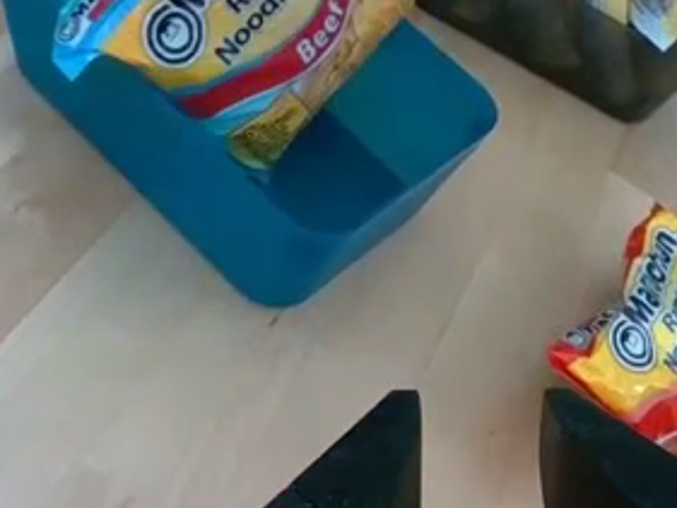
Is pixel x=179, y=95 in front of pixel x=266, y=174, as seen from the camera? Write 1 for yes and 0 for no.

1

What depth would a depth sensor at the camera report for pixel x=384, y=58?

About 36.5 cm.

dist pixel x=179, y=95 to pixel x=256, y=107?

About 3.0 cm.

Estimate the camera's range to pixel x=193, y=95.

About 28.9 cm.

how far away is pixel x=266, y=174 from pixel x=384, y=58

About 7.7 cm.

